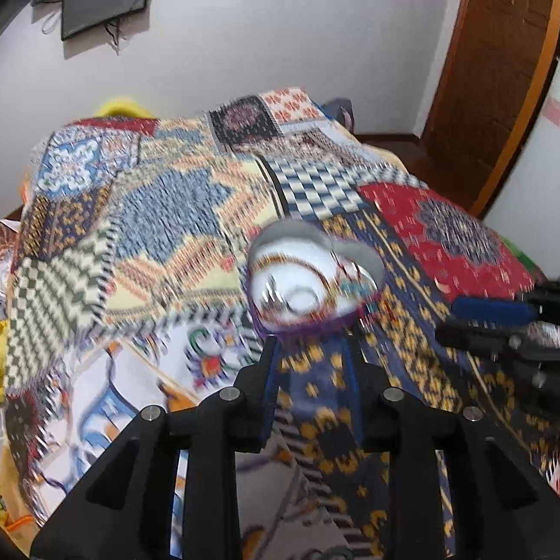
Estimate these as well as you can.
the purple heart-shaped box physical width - 9.4 centimetres.
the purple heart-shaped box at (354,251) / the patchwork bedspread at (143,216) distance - 20.2 centimetres.
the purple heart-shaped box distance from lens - 19.9 centimetres.
